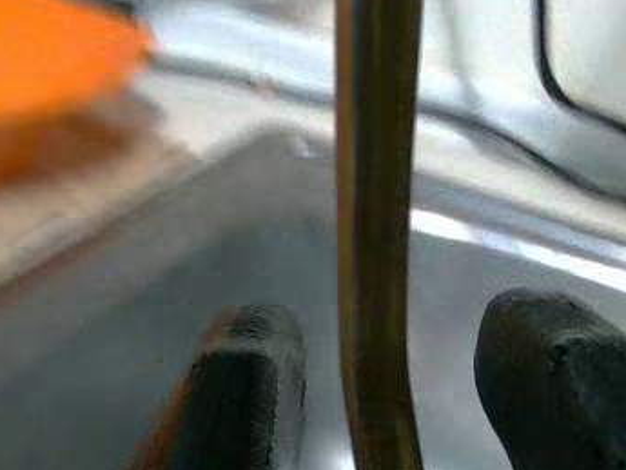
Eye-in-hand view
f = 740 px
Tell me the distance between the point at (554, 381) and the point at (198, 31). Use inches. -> approximately 17.6 inches
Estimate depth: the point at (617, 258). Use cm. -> approximately 34.6 centimetres
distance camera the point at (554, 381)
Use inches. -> approximately 2.9 inches
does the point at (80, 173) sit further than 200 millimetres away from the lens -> yes
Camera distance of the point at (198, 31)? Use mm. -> approximately 483 millimetres
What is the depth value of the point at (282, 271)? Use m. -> approximately 0.352 metres
